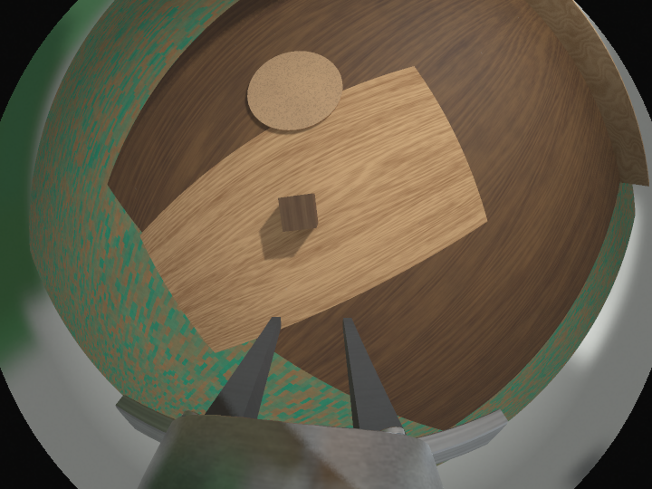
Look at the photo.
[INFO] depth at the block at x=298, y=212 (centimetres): 18.9
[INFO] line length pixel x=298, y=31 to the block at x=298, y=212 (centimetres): 22.6
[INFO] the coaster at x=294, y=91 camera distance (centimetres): 18.5
